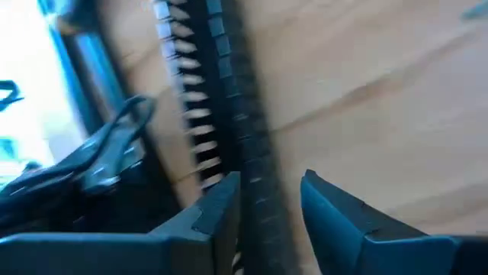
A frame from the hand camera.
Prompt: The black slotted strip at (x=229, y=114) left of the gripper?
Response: Yes.

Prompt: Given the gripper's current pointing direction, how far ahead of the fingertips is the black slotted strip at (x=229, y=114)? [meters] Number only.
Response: 0.10

